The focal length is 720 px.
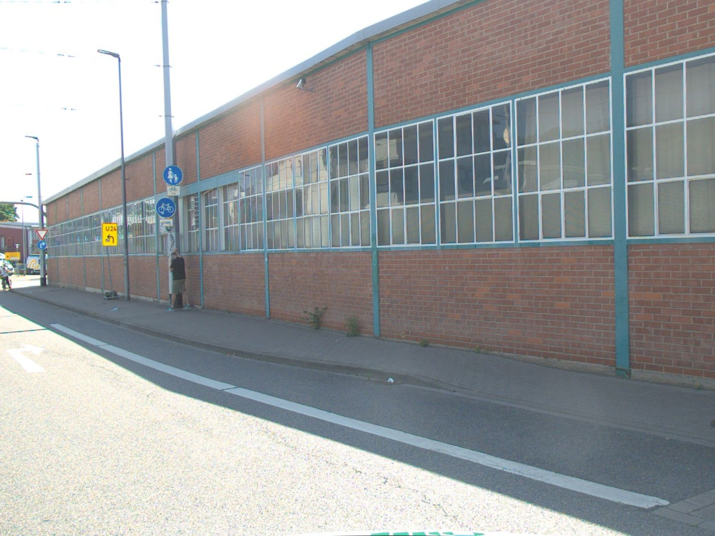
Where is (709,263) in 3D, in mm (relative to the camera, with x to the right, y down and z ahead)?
(3948, -47, 7934)

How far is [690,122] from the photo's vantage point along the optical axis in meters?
8.19

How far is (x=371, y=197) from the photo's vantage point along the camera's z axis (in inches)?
510

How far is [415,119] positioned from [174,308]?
12.3 m

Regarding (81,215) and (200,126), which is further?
(81,215)

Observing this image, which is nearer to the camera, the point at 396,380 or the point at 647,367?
the point at 647,367

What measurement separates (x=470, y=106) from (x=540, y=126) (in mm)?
1406

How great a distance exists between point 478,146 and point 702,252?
170 inches

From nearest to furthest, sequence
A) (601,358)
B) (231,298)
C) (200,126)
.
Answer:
(601,358) → (231,298) → (200,126)

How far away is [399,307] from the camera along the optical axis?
12443 mm

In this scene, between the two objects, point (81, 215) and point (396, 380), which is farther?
point (81, 215)

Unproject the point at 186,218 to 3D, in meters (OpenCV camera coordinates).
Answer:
(-5.41, -1.50, 23.07)

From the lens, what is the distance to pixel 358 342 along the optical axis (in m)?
12.7

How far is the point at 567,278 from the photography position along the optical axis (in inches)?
377

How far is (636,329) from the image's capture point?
28.7 ft

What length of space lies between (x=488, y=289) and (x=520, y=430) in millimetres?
4264

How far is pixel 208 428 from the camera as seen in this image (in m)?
7.16

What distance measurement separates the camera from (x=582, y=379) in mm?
9017

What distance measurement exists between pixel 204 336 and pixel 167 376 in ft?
14.5

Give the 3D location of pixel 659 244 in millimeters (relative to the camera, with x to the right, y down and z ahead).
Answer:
(3618, -264, 8482)

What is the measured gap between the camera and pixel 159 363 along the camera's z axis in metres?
12.1

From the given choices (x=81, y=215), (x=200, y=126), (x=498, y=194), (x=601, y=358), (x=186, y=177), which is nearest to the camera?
(x=601, y=358)

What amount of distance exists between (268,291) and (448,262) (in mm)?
6841
